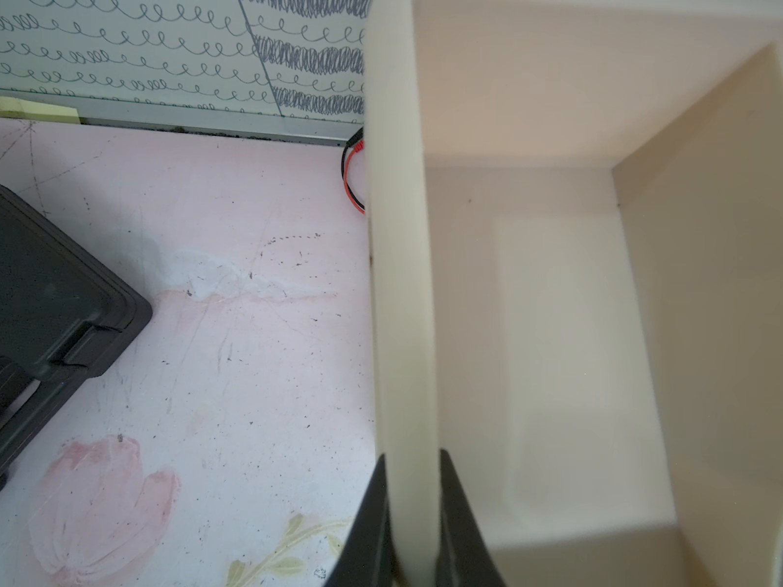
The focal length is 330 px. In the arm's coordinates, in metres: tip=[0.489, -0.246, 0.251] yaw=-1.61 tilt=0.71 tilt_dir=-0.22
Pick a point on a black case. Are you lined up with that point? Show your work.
Black case: at (46, 316)
Where the gripper would land if lowered vertically: (414, 472)
Gap right in the image ~ -0.244 m
Gap up in the image ~ 0.062 m
Image right, in the arm's axes = (cos(yaw), sin(yaw)) = (cos(-1.61), sin(-1.61)) = (-0.039, -0.999)
Image up, in the arm's axes = (-sin(yaw), cos(yaw)) = (0.999, -0.039)
Move = gap right * image right + gap up * image up = -0.244 * (-0.039, -0.999) + 0.062 * (0.999, -0.039) = (0.071, 0.241) m
Goal = tip + move = (0.489, -0.246) + (0.071, 0.241) = (0.560, -0.005) m
Length of the move = sqrt(0.071**2 + 0.241**2) = 0.251 m
Lined up (within 0.02 m)? 0.251 >= 0.02, so no
